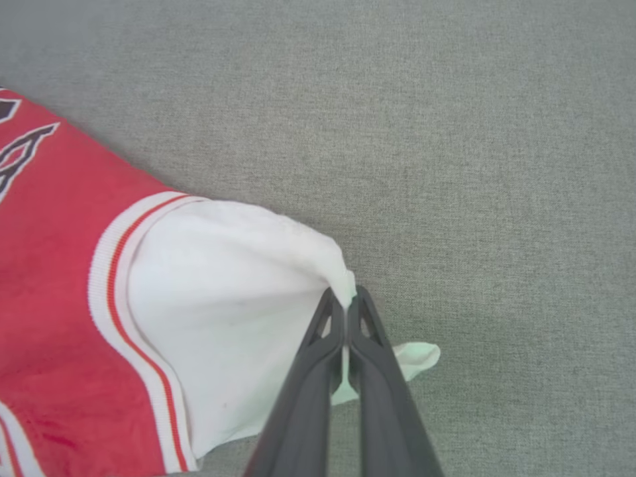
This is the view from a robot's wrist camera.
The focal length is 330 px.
(1) How far is the garment at (18, 264) from where the picture was taken?
Solution: about 15.1 cm
(2) Say which is more distant from the camera: the surface at (80, 72) or the surface at (485, 423).
Solution: the surface at (80, 72)
(3) depth of the surface at (589, 176)
Solution: about 18.3 cm
(4) Q: distance between the surface at (589, 176) and the garment at (18, 264)?
Solution: about 30.2 cm
(5) Depth order question: does the surface at (466, 58) come after the surface at (13, 424) going away from the camera? True or false?
Solution: true
(6) Find the distance between the surface at (14, 344) and the camera.
Solution: about 14.8 cm
